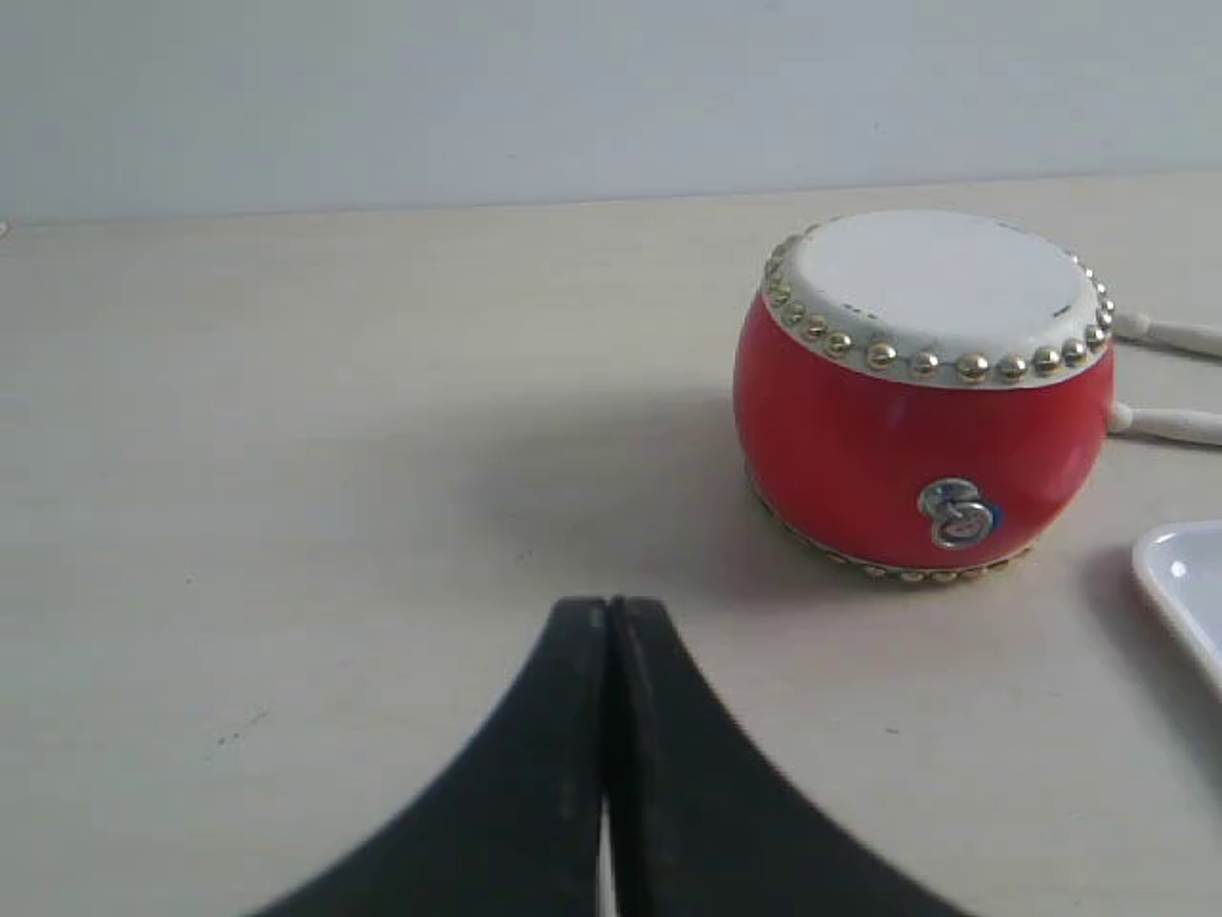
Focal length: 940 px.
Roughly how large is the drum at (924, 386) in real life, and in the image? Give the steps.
Physical span ≈ 14.1 cm
Edge pixels: (924, 211), (924, 579)
Span in pixels = 579 − 211 = 368 px
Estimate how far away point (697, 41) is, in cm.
58.2
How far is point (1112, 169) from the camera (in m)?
0.651
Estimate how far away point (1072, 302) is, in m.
0.313
